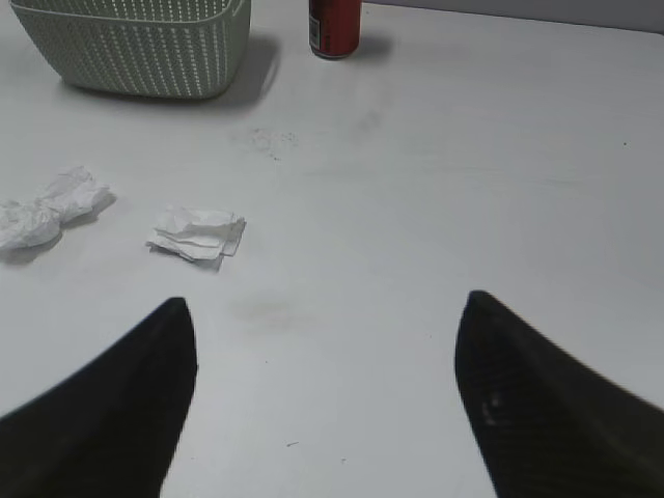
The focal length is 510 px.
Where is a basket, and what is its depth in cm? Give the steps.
Pixel: (136, 47)
Edge pixels: (38, 49), (245, 49)
Apparent size = 245 - 38 = 207 px
Actual size ≈ 15.7 cm
Depth = focal length × actual size / apparent size = 510 × 15.7 / 207 = 38.7 cm
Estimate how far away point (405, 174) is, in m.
0.36
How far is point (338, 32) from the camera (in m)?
0.42
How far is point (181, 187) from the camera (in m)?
0.36
